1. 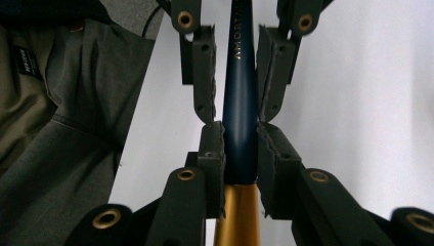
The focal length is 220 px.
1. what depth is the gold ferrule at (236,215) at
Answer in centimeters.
8.4 cm
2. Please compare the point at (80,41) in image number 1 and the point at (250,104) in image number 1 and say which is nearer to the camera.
the point at (250,104) in image number 1
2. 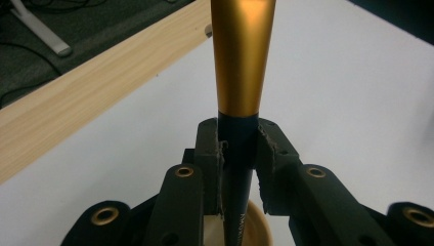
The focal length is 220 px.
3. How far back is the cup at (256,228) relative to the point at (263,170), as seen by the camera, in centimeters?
5.2 cm
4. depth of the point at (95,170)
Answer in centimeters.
21.5 cm
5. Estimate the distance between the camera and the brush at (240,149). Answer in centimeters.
9.5 cm
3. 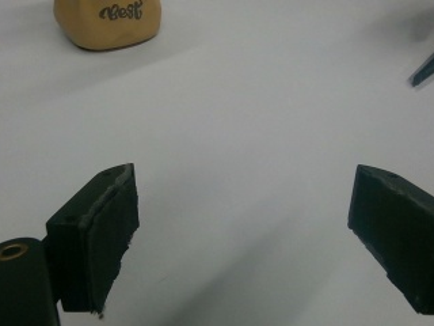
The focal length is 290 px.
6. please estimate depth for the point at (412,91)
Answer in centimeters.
27.5 cm
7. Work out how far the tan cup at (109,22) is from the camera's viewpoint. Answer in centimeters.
22.2 cm
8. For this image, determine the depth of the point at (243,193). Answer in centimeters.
18.0 cm
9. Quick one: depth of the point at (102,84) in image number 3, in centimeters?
21.8 cm
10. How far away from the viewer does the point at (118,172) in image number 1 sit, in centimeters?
20.0 cm
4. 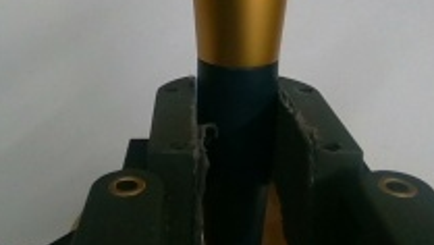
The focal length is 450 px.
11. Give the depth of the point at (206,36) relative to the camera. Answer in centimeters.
8.8 cm
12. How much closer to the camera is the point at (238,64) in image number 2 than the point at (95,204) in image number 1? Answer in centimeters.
21.0 cm
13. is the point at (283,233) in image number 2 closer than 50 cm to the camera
yes
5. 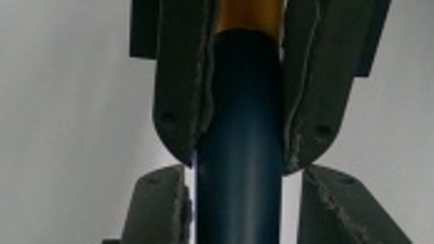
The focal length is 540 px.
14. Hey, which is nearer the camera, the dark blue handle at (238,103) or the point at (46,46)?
the dark blue handle at (238,103)
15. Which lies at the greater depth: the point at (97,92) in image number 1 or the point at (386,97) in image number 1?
the point at (97,92) in image number 1
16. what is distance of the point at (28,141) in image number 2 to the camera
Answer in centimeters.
24.0 cm
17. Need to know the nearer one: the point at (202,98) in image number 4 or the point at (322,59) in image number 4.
the point at (202,98) in image number 4
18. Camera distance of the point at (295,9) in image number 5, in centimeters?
10.3 cm
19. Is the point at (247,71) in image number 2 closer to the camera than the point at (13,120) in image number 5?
yes
